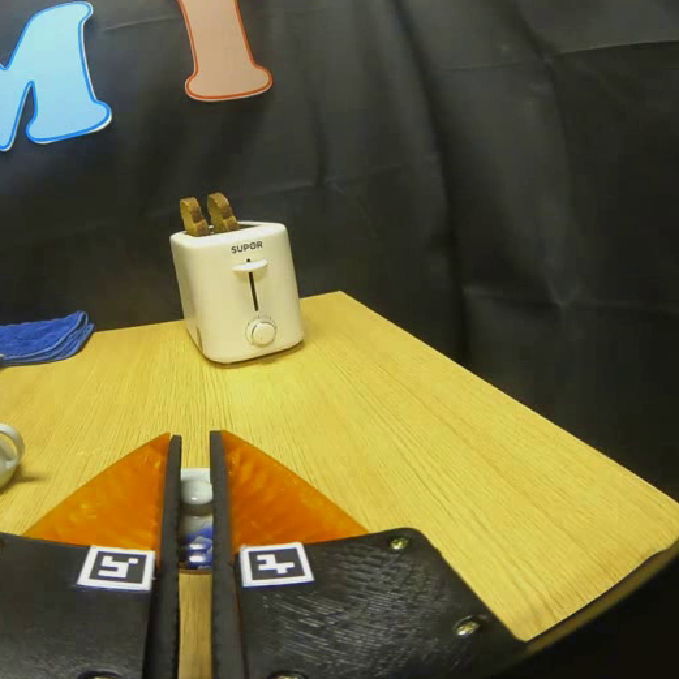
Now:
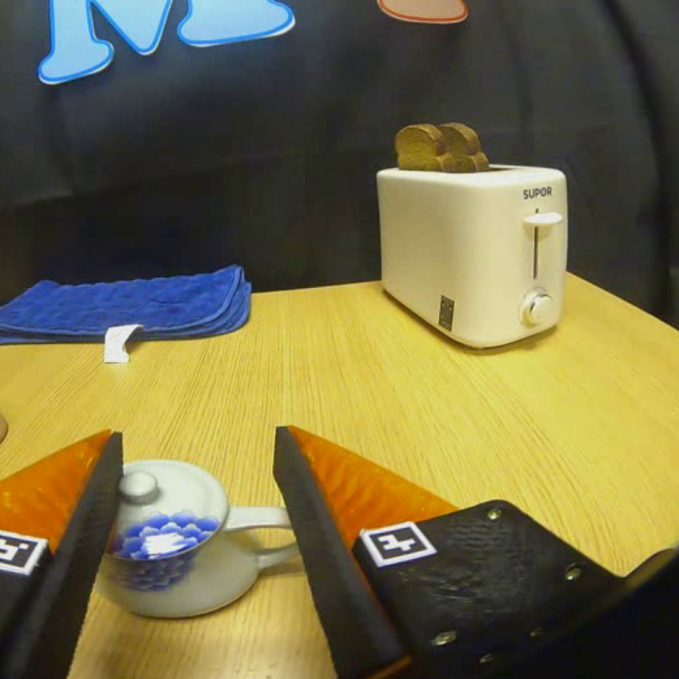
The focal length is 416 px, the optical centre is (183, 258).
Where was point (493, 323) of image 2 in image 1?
[226, 345]
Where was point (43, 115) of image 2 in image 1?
out of view
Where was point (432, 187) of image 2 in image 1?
[181, 247]
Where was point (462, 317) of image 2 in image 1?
[205, 341]
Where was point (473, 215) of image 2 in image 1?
[198, 269]
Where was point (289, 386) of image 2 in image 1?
[81, 393]
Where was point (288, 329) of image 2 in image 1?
[104, 355]
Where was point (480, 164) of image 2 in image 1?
[230, 225]
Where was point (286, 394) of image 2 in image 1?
[76, 398]
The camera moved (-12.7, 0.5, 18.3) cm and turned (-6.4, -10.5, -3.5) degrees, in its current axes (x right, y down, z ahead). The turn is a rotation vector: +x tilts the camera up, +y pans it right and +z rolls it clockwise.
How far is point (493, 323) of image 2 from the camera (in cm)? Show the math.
In image 1: (226, 345)
Lens distortion: too large to triangulate
Depth by eye ≈ 27.2 cm
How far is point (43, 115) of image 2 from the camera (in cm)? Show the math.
In image 1: out of view, so can't triangulate
Depth by eye ≈ 56.1 cm
